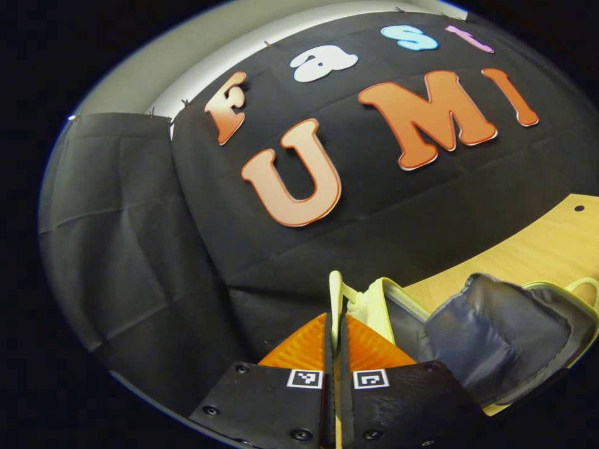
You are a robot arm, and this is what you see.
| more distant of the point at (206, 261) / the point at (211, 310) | The point at (206, 261) |
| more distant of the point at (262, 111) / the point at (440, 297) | The point at (262, 111) |
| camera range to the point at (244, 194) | 0.686 m |
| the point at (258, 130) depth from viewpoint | 0.620 m |
